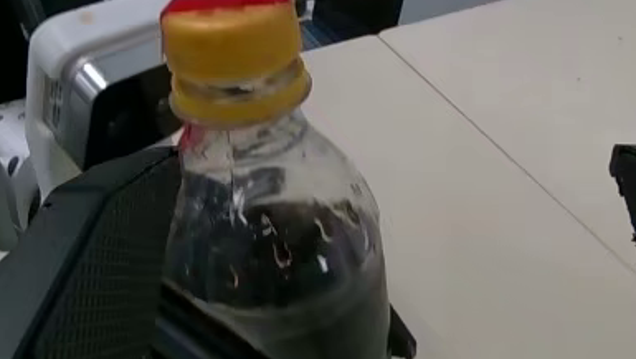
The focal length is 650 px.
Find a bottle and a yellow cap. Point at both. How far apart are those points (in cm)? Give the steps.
Bottle: pixel (276, 253), depth ≈ 14.3 cm
Yellow cap: pixel (232, 33), depth ≈ 12.4 cm
Difference in the image plane ≈ 4.7 cm
Depth difference = 14.3 − 12.4 = 1.9 cm
Total distance = √(difference in the image plane² + depth difference²) = √(4.7² + 1.9²) = 5.1 cm
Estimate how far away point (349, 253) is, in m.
0.15
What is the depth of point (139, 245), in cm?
8.5
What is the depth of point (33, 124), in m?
0.20
